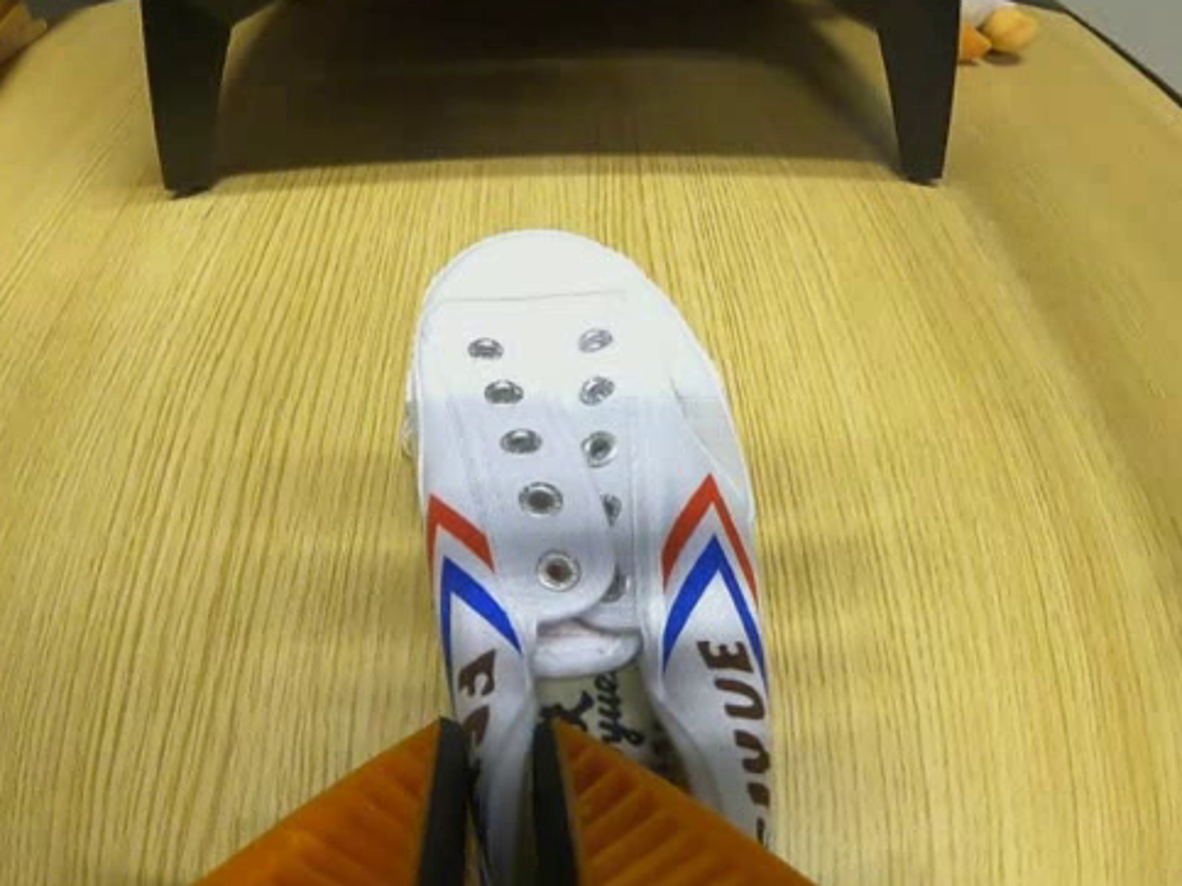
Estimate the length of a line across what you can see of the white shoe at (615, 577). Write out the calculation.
Real size ≈ 6.2 cm
Endpoints: (436, 603), (756, 558)
Apparent size = √((756 - 436)² + (603 - 558)²) = 323 px
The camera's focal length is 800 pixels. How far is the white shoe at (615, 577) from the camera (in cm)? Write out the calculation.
Depth = focal length × real size / apparent size = 800 × 6.2 / 323 = 15.4 cm
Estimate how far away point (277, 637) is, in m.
0.188
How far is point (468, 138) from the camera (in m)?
0.313
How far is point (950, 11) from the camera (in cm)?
23.6
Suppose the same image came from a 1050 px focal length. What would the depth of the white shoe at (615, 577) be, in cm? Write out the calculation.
Depth = focal length × real size / apparent size = 1050 × 6.2 / 323 = 20.2 cm
